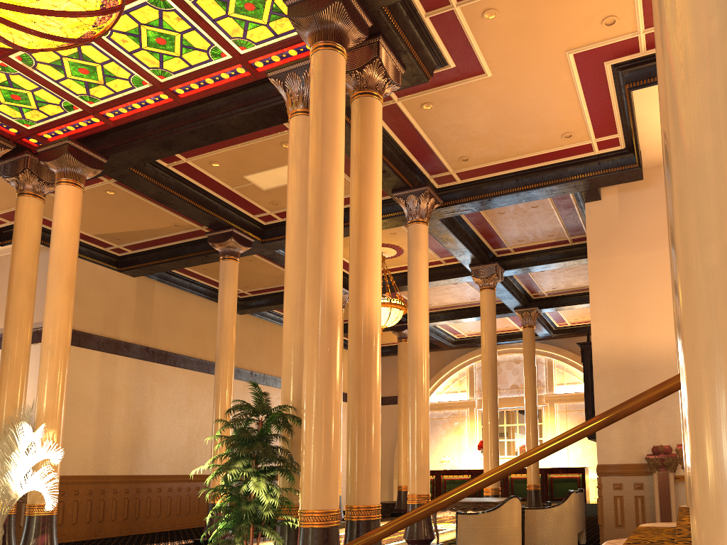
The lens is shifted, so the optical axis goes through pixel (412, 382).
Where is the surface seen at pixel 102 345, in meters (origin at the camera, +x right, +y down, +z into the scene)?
(-6.77, -0.81, 13.48)

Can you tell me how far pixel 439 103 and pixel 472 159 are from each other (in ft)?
5.34

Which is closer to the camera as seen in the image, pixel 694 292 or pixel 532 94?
pixel 694 292

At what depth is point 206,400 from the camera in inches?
645

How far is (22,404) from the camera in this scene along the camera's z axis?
7839 mm

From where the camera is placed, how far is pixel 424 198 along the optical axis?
10135 millimetres

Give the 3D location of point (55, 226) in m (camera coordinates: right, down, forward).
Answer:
(-4.99, -2.16, 8.57)

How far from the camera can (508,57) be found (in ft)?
24.6

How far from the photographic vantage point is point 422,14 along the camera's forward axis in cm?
672

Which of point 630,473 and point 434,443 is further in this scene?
point 434,443

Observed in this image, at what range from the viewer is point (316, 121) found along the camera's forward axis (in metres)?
5.92

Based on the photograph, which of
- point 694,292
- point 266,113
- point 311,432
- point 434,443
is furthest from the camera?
point 434,443

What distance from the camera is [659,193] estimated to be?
10.4m

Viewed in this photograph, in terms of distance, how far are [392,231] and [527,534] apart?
22.1 ft

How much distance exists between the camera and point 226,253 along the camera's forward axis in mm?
11764

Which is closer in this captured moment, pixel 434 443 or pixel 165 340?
pixel 165 340

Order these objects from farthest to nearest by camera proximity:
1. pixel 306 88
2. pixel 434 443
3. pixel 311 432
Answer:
pixel 434 443, pixel 306 88, pixel 311 432

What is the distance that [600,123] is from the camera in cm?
894

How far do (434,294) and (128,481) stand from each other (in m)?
9.00

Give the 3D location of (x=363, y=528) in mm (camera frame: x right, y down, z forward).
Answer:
(-454, 1433, 6062)

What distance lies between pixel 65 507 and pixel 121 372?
3153 mm

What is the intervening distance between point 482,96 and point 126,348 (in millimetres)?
9889

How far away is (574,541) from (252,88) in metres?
7.99
